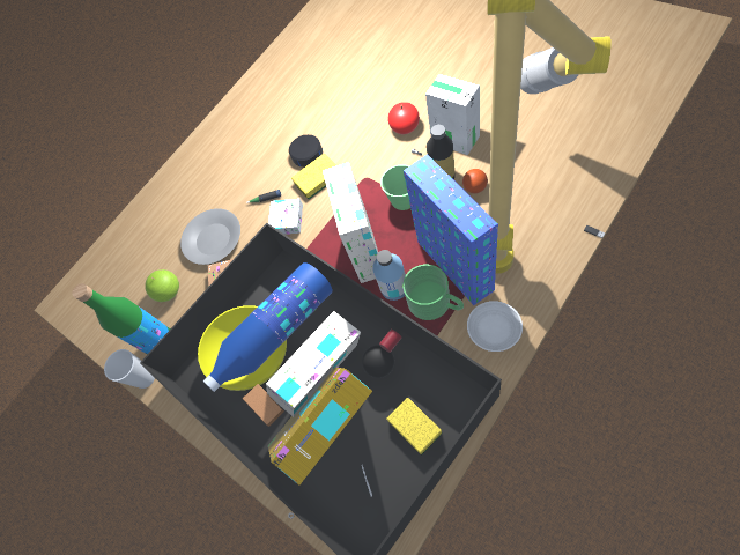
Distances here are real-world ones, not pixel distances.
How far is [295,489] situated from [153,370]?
0.384m

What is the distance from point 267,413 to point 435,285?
0.444 meters

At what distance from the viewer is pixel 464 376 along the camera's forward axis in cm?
109.7

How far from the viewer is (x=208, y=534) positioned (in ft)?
5.636

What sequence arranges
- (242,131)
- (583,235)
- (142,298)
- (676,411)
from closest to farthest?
1. (583,235)
2. (142,298)
3. (242,131)
4. (676,411)

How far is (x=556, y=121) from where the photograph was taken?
52.25 inches

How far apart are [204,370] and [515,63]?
2.670 ft

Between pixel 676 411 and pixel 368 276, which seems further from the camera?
pixel 676 411

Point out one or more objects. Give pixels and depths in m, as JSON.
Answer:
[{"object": "bowl", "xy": [495, 326], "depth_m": 1.129}, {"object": "bottle", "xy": [269, 325], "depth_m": 1.060}, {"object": "ball", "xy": [474, 180], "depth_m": 1.235}, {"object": "cup", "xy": [123, 365], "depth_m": 1.185}]

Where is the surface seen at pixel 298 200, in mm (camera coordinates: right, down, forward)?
(-175, -188, 1327)

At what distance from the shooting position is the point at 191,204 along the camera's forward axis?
1.424m

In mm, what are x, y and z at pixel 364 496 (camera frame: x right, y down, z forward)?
(-11, 414, 1031)

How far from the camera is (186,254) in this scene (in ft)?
4.368

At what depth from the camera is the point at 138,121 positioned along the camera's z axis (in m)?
2.613

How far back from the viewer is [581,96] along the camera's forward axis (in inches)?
53.02

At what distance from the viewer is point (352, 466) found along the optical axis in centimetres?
105.8

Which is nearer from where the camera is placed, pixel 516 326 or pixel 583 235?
pixel 516 326

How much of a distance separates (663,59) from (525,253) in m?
0.625
